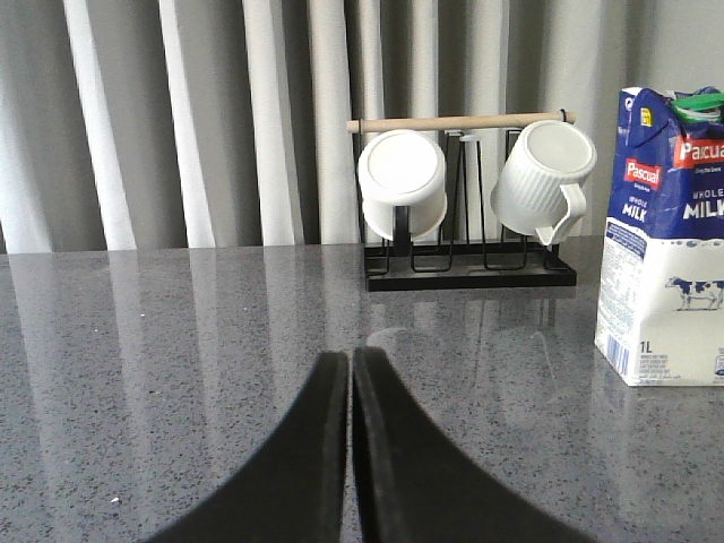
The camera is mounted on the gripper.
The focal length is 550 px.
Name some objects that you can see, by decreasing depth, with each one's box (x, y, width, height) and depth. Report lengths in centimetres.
white curtain: [0, 0, 724, 253], 74.8 cm
black dish rack: [357, 130, 220, 162], 66.2 cm
white mug: [491, 120, 106, 125], 53.8 cm
white mug: [357, 130, 90, 110], 53.7 cm
blue white milk carton: [595, 88, 129, 298], 37.0 cm

